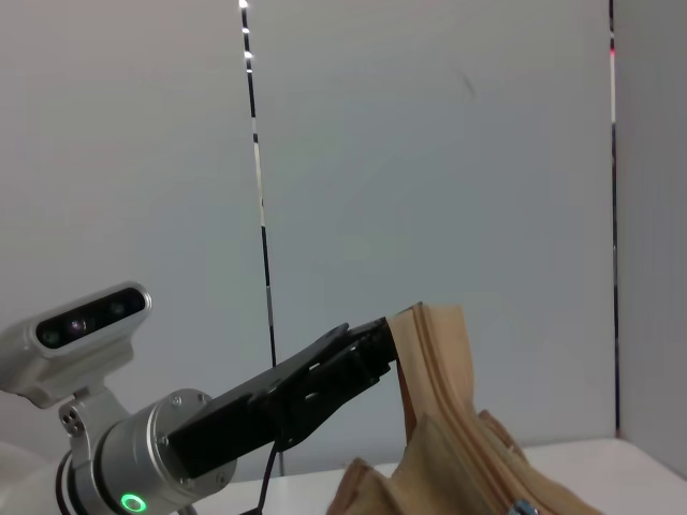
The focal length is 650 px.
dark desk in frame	N
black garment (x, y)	Not in view
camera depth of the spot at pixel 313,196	70 centimeters
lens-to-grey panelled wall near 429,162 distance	70 centimeters
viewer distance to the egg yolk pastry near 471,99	Not in view
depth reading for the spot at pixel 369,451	76 centimeters
